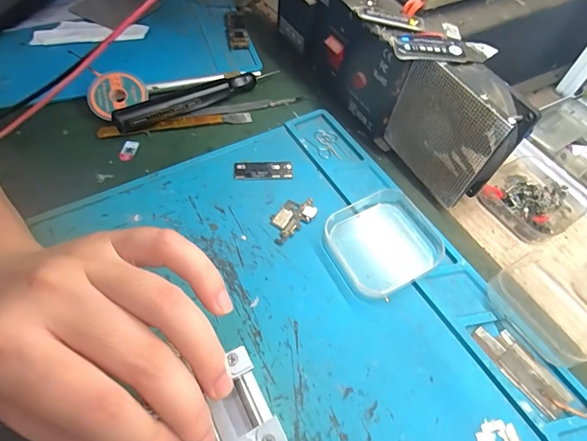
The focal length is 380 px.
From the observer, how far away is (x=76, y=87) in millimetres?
319

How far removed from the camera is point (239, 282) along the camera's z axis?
0.240m

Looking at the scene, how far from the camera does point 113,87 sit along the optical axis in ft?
1.035

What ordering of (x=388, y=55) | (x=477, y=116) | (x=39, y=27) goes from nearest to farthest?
(x=477, y=116) → (x=388, y=55) → (x=39, y=27)

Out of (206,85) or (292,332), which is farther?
(206,85)

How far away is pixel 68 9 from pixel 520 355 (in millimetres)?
504

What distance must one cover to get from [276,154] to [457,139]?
130 mm

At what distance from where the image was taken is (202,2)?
16.20 inches

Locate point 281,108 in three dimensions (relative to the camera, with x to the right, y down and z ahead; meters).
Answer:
(-0.011, -0.099, 0.337)

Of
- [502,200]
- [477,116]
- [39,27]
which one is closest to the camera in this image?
[477,116]

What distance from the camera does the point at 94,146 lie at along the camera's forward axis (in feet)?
0.984

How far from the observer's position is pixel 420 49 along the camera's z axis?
23.2 cm

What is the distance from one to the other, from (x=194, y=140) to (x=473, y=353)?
248mm

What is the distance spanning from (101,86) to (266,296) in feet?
0.745

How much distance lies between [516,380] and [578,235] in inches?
5.24

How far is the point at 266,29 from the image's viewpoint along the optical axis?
39.7cm

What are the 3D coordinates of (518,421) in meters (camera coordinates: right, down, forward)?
(0.121, 0.108, 0.205)

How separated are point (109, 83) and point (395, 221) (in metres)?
0.257

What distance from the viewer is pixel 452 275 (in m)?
0.249

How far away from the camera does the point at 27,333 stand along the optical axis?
13.5cm

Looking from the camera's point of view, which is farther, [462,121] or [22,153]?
[22,153]

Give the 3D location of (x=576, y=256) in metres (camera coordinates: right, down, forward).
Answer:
(0.203, 0.026, 0.273)

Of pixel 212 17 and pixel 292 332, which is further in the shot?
pixel 212 17
